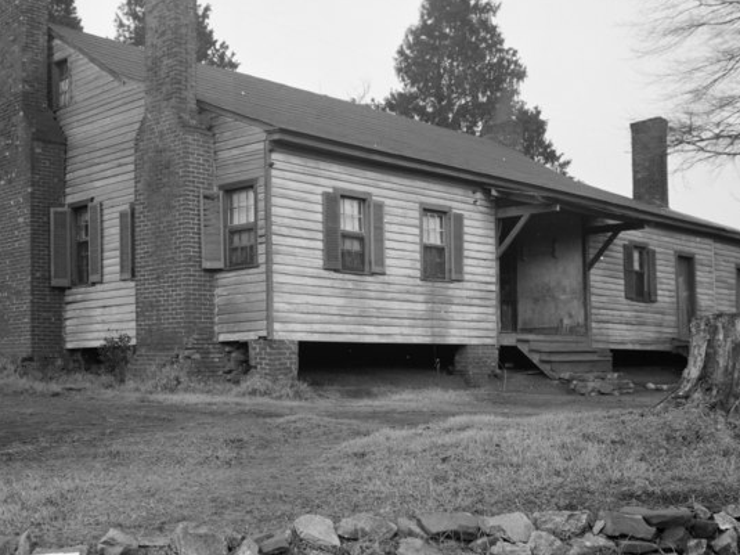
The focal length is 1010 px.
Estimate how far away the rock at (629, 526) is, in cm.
588.7
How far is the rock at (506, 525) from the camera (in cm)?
590.2
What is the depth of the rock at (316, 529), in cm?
568.0
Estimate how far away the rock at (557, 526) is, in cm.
597.7
